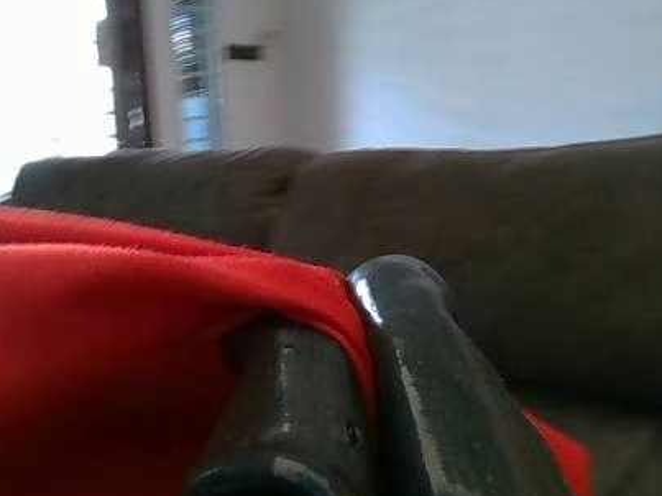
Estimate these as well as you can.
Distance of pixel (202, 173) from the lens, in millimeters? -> ~901 mm
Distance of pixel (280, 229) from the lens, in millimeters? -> ~826 mm
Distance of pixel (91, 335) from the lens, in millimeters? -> ~77 mm
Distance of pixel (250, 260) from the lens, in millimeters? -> ~77 mm
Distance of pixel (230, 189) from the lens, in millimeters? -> ~862 mm
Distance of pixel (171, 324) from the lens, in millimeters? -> ~75 mm
